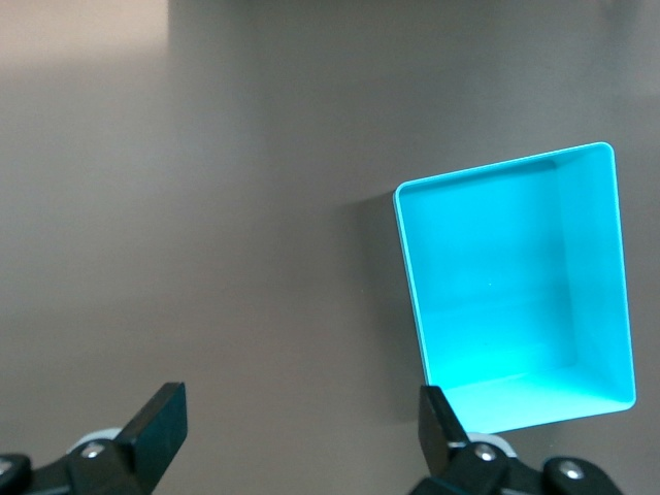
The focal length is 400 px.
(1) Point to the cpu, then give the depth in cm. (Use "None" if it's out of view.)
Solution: None
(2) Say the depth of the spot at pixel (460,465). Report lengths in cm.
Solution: 10.0 cm
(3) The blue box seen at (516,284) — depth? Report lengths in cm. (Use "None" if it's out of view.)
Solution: 56.2 cm
